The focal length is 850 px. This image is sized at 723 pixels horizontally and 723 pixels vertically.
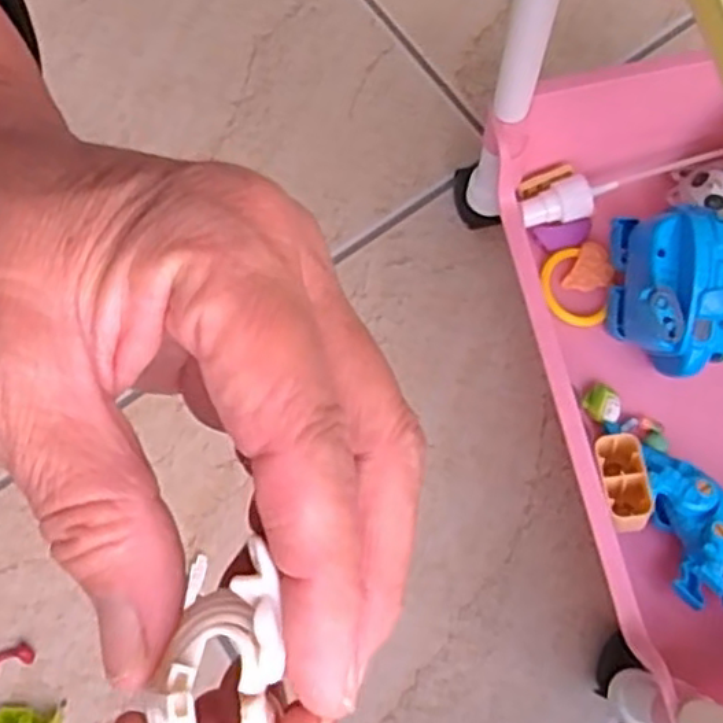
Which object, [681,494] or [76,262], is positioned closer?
[76,262]

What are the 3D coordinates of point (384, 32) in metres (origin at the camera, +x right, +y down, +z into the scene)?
(0.015, -0.217, 0.560)

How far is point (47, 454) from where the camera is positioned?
0.15m

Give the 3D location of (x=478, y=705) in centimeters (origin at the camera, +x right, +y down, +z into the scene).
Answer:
(6.2, 18.3, 45.1)

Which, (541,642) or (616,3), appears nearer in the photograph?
(541,642)

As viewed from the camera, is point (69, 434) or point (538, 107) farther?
point (538, 107)

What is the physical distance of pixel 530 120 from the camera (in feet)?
1.35

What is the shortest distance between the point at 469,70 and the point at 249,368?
45.8 cm

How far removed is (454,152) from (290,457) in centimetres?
42.4

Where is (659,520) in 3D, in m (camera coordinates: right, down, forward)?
(0.144, 0.077, 0.410)

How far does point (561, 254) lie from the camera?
45.2cm

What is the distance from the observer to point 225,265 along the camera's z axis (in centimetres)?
14.3

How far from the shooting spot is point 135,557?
5.90 inches

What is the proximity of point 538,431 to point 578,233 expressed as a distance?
11.4 cm

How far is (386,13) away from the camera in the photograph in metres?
0.56

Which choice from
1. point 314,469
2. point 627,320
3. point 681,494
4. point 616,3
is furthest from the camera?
point 616,3

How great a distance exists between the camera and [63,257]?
149mm

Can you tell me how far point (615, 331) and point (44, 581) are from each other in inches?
13.34

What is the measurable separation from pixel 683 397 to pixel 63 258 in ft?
1.20

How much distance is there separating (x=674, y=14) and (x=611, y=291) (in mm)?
229

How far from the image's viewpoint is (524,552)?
0.47 metres

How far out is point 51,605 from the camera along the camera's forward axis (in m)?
0.47

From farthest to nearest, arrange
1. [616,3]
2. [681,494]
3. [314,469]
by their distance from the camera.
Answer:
1. [616,3]
2. [681,494]
3. [314,469]
